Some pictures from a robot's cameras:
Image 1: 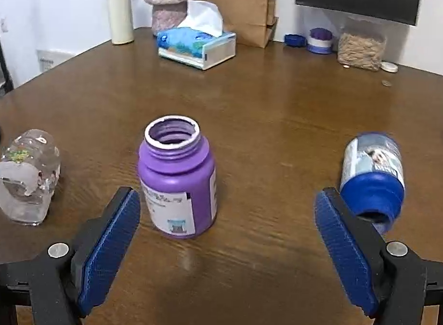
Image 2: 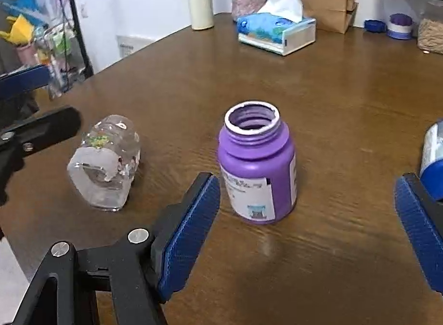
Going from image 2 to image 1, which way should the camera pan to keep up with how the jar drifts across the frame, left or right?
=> left
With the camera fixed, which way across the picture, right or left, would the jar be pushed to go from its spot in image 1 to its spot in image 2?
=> right
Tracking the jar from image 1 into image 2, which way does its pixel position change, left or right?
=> right
